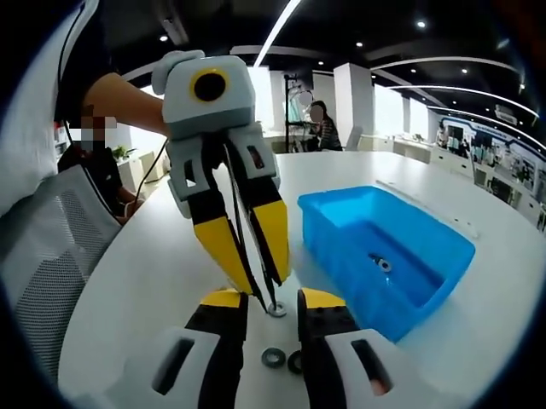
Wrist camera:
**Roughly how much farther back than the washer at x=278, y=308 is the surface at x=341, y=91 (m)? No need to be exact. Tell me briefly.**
3.3 m behind.

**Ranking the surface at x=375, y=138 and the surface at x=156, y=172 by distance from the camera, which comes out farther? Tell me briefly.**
It's the surface at x=156, y=172.

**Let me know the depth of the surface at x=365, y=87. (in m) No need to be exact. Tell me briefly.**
That's 3.2 m.

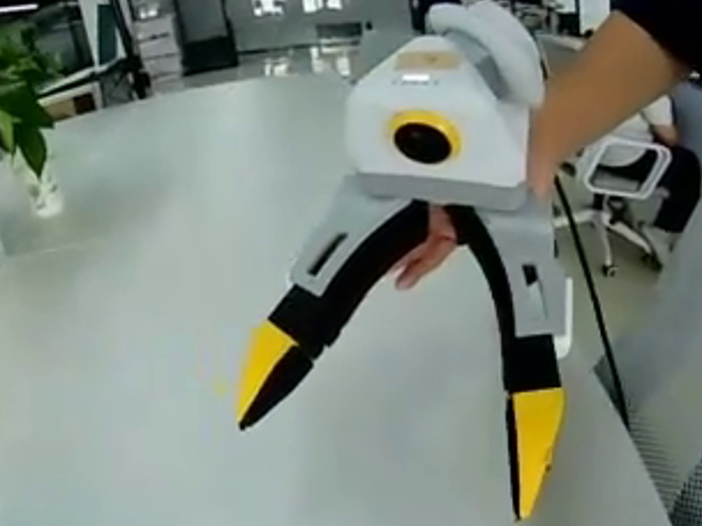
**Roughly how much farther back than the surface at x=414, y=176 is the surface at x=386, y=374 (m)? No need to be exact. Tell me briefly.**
0.1 m behind.

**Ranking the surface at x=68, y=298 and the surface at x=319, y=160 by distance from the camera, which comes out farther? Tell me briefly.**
It's the surface at x=319, y=160.

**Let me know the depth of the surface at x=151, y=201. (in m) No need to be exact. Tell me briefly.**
That's 0.6 m.

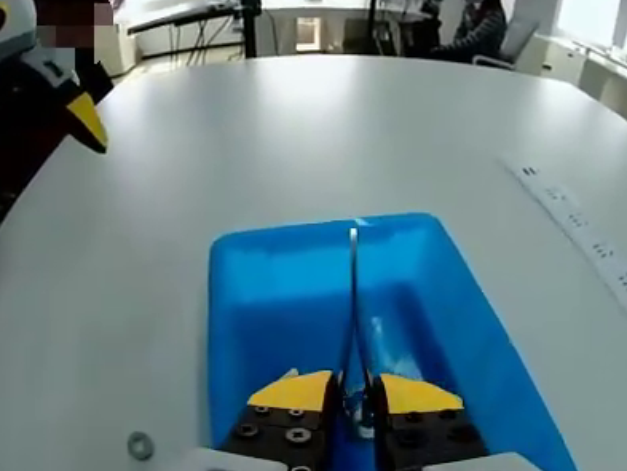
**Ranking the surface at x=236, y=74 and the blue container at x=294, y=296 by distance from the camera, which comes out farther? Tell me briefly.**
It's the surface at x=236, y=74.

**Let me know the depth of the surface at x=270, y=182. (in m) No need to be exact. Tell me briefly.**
That's 0.3 m.

